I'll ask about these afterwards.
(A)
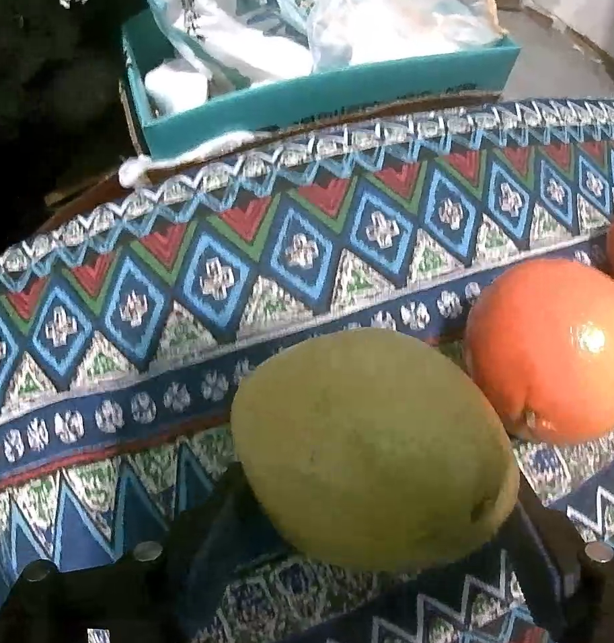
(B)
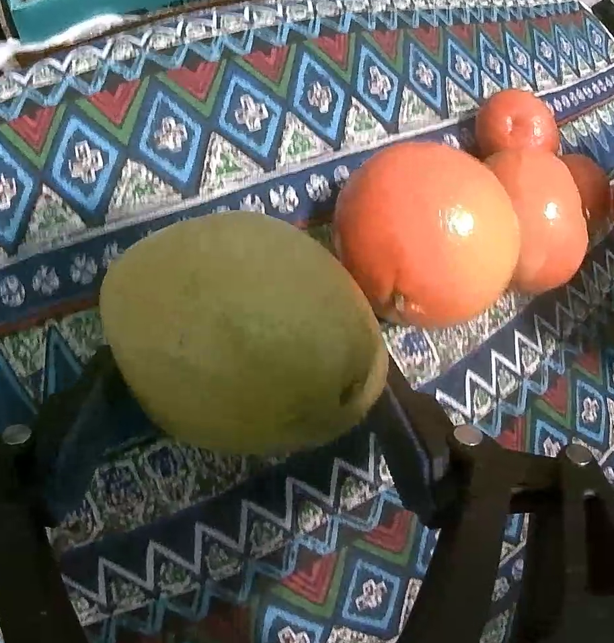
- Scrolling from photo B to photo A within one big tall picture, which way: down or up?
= up
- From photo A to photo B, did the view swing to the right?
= yes
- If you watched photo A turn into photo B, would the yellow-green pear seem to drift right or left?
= left
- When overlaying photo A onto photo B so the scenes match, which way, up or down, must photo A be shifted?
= up
